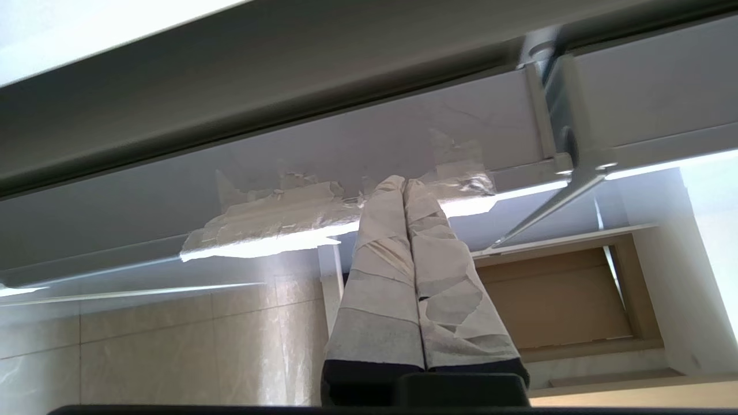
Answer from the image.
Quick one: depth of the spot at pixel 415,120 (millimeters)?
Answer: 166 mm
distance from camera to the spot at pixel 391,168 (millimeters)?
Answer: 166 mm
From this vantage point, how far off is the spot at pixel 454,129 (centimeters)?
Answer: 16.6 cm
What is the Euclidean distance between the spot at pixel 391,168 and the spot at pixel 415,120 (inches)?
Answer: 0.9 in
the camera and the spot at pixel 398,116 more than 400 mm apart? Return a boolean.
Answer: False
